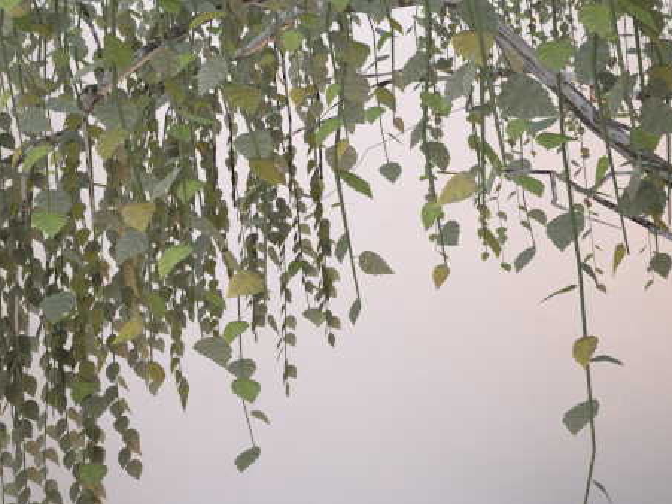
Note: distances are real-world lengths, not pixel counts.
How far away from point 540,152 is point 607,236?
35 cm

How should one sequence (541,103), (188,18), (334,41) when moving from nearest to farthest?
(541,103) → (334,41) → (188,18)

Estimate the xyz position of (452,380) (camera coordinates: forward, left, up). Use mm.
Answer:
(4157, -378, -421)

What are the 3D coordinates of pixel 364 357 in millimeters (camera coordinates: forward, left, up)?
(4258, -102, -345)

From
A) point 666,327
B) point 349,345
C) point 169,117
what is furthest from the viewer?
point 349,345

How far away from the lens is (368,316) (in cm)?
426

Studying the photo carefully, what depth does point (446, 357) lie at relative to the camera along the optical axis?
4.17 metres

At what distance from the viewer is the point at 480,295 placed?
4132mm

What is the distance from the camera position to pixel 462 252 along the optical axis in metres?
4.16

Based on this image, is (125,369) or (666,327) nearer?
(666,327)

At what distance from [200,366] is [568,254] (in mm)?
1269

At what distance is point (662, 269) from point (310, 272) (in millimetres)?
1196

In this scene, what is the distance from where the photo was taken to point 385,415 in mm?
4229

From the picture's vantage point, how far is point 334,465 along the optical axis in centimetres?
428

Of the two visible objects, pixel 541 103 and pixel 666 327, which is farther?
pixel 666 327

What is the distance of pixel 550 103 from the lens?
1.74 feet

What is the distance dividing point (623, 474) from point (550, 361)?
0.44 m

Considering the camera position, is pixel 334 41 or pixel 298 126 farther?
pixel 298 126

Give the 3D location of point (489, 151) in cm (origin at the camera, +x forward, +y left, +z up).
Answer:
(68, -8, 5)

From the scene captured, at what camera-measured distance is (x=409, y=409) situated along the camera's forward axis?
420 cm

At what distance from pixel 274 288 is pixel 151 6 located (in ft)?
3.39

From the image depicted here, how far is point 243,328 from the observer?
1394 millimetres

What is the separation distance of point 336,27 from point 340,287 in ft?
2.80
